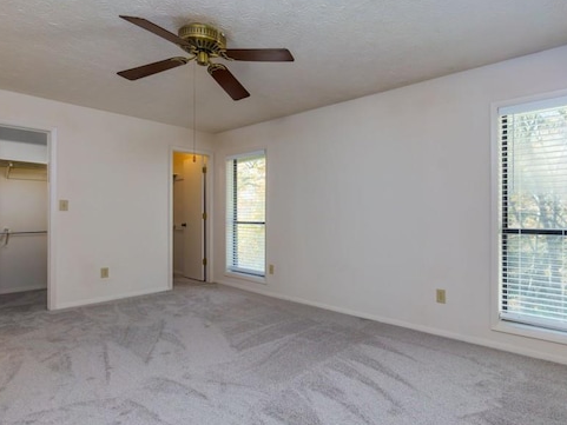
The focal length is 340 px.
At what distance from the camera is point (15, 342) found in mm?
3077

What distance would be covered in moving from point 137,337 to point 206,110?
104 inches

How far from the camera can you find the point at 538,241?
8.19ft

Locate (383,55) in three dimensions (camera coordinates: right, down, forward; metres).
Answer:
(0.80, -1.23, 2.68)

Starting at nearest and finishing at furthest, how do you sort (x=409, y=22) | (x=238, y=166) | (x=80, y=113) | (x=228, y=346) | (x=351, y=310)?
(x=409, y=22) < (x=228, y=346) < (x=351, y=310) < (x=80, y=113) < (x=238, y=166)

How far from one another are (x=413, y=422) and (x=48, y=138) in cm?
457

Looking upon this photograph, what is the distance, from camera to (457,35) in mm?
2331

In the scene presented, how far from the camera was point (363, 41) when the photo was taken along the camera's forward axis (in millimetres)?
2492

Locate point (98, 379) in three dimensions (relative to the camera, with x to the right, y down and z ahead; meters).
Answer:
(-1.20, 1.10, 2.32)

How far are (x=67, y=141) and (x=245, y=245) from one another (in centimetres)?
250

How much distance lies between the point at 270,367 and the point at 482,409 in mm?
1363

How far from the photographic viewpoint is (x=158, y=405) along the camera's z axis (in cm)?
198

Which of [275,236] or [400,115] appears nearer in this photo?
[400,115]

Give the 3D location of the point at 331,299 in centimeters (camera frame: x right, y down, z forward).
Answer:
(57, 101, 388)

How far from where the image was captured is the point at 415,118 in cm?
319

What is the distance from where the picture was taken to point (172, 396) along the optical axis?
2.08 metres

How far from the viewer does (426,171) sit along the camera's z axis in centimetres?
310

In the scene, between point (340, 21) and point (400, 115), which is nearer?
point (340, 21)

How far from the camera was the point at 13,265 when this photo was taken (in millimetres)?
5321

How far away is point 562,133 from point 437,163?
0.94m

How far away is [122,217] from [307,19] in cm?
354

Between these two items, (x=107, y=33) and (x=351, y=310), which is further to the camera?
(x=351, y=310)

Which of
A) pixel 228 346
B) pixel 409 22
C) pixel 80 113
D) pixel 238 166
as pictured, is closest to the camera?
pixel 409 22
